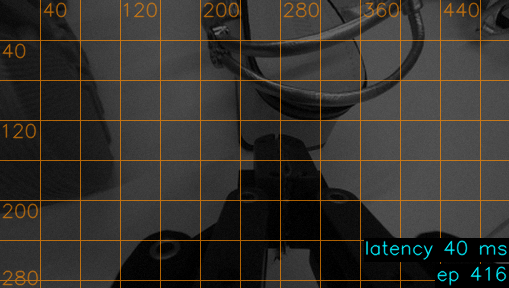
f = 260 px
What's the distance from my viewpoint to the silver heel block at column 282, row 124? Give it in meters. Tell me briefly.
Somewhere near 0.101 metres.
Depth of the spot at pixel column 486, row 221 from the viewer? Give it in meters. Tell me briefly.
Approximately 0.144 metres.
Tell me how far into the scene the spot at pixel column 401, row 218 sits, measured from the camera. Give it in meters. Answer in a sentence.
It's 0.138 metres away.
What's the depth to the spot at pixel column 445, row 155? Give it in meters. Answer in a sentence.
It's about 0.161 metres away.
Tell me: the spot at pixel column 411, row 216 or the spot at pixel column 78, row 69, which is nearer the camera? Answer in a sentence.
It looks like the spot at pixel column 78, row 69 is nearer.
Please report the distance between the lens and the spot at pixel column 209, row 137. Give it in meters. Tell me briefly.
Maybe 0.145 metres.
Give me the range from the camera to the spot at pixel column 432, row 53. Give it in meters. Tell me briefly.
Somewhere near 0.204 metres.
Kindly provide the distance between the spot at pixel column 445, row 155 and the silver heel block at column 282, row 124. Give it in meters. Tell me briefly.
Just about 0.125 metres.
